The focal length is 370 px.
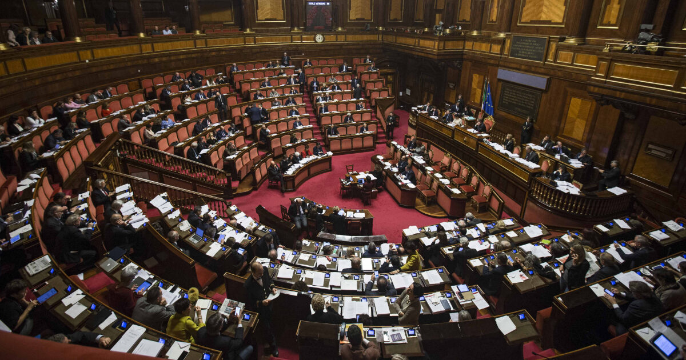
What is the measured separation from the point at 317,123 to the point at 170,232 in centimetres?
948

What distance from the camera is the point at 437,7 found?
16719 millimetres

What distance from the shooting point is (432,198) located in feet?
34.3

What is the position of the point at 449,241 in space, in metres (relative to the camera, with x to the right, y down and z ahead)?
(2.11, 1.22, 7.35)

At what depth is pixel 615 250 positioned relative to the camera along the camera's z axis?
21.4ft

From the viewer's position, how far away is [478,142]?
11078 millimetres

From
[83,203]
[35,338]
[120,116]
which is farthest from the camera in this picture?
[120,116]

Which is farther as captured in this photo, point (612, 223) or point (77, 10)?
point (77, 10)

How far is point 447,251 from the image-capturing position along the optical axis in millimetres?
7031

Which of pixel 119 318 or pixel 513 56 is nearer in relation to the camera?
pixel 119 318

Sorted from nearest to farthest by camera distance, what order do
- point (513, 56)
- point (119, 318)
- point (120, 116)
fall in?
point (119, 318)
point (120, 116)
point (513, 56)

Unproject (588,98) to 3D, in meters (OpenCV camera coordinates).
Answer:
(6.69, -2.23, 10.07)

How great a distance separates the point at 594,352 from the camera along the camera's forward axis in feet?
13.2

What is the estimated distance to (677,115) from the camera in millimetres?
7195

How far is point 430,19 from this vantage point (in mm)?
17125

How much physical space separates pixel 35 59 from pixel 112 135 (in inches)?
109

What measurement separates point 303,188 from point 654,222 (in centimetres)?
885

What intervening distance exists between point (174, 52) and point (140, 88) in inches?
86.9

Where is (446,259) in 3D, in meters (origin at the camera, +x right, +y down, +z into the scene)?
(1.95, 1.50, 7.00)

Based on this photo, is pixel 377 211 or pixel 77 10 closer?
pixel 377 211

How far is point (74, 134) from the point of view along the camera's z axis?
8273mm

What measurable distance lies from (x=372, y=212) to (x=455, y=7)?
10601 millimetres

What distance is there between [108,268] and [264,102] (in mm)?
9340
